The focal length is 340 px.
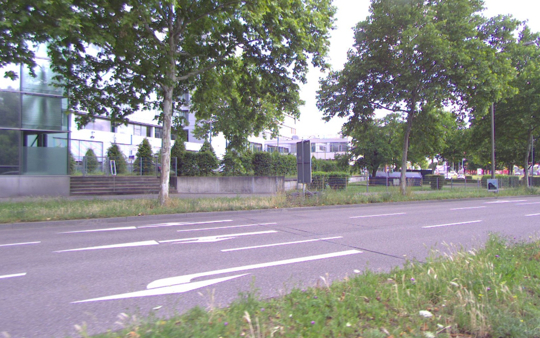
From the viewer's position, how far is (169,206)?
12462 mm

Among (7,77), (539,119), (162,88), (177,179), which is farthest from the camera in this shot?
(539,119)

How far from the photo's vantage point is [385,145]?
40947 mm

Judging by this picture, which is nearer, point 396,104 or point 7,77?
point 7,77

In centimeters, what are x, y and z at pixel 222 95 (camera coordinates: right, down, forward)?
(-259, -389, 1844)

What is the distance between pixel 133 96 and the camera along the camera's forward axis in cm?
1590

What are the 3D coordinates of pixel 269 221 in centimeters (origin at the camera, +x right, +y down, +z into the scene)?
(-1, 154, 1033)

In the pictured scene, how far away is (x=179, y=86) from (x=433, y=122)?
17281 millimetres

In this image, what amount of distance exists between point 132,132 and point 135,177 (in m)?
25.7

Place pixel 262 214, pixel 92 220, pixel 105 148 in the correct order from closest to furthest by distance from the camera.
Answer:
pixel 92 220 → pixel 262 214 → pixel 105 148

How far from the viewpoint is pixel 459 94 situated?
866 inches

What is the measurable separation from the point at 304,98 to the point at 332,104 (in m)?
7.48

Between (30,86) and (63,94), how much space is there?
162 cm

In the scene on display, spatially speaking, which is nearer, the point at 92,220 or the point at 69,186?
the point at 92,220

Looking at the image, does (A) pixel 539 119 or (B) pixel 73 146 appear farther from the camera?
(A) pixel 539 119

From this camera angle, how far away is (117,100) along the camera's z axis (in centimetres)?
1513

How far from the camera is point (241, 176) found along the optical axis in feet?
83.0

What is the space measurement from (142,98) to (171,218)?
628 cm

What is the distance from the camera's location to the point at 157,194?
63.2 feet

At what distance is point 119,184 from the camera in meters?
21.4

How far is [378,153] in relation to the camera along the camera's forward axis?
1596 inches

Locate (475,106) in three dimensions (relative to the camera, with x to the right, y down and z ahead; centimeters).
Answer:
(1366, -397, 2227)

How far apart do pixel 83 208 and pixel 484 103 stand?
22881 mm
